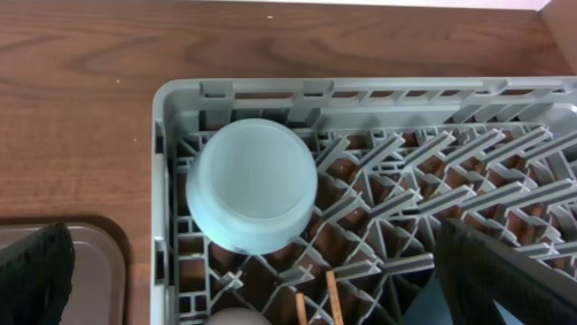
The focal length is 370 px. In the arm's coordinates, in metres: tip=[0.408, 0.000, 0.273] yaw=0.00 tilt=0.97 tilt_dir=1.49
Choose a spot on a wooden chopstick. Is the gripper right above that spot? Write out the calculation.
Wooden chopstick: pixel (329, 273)
Going straight down, the gripper lands at: (210, 310)
Offset right in the image ≈ 0.107 m
Offset up in the image ≈ 0.031 m
Image right, in the arm's axes = (cos(yaw), sin(yaw)) = (cos(0.00), sin(0.00)) = (1.000, 0.000)
Image up, in the arm's axes = (-sin(yaw), cos(yaw)) = (0.000, 1.000)
Move = offset right × image right + offset up × image up = 0.107 × (1.000, 0.000) + 0.031 × (0.000, 1.000) = (0.107, 0.031) m
Target = tip + move = (0.408, 0.000) + (0.107, 0.031) = (0.515, 0.031) m
Length of the move = √(0.107² + 0.031²) = 0.111 m
Lined up (within 0.02 m)? 0.111 ≥ 0.02, so no
